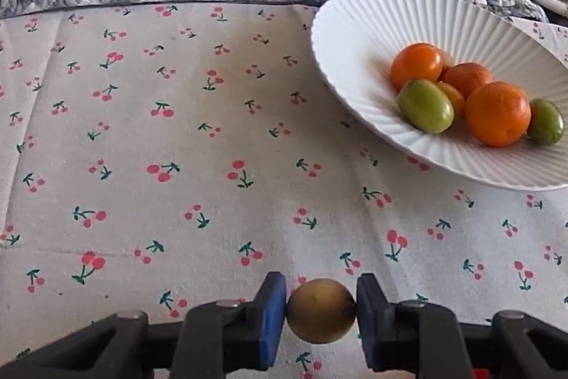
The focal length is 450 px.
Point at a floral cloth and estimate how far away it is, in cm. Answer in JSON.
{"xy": [39, 175], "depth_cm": 21.2}
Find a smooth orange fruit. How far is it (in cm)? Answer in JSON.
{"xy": [497, 109], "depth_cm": 25.9}
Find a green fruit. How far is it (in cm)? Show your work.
Pixel: (423, 104)
Endpoints: (404, 85), (447, 128)
Size in pixels = √((447 − 404)² + (128 − 85)²) = 61 px
Physical size ≈ 3.6 cm
Distance = focal length × physical size / size in pixels = 450 × 3.6 / 61 = 26.6 cm
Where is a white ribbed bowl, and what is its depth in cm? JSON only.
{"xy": [359, 30], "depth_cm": 30.8}
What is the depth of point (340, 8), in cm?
30.5
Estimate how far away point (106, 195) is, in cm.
21.5
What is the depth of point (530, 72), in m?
0.328
